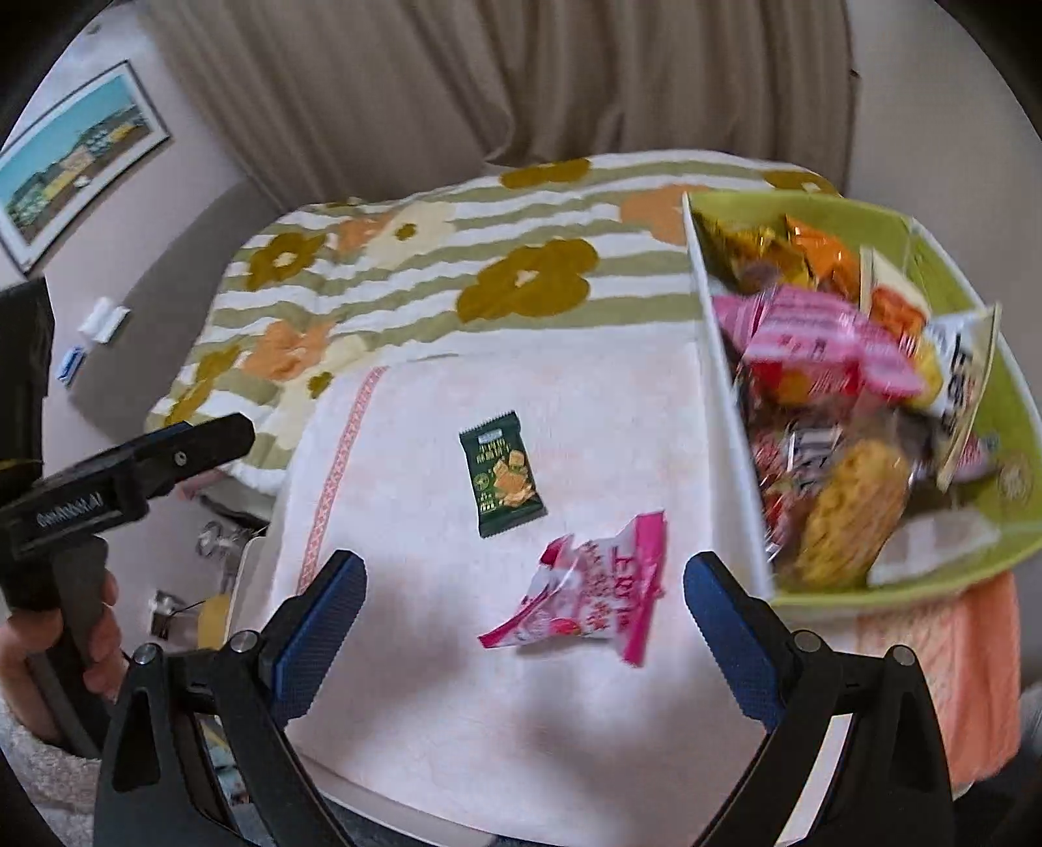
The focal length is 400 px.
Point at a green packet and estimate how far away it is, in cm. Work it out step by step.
Location: (501, 473)
Edge pixels: (472, 483), (530, 465)
Size in pixels = sqrt((530 - 472)^2 + (483 - 465)^2) = 61 px
Actual size: about 4.8 cm
Depth = focal length * actual size / size in pixels = 400 * 4.8 / 61 = 31.5 cm
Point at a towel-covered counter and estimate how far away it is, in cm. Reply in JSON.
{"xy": [417, 444], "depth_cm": 36.1}
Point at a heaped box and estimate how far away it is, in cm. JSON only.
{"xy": [729, 417], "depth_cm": 15.4}
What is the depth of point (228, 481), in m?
0.739
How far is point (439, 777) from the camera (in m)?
0.202
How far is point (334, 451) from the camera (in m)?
0.386
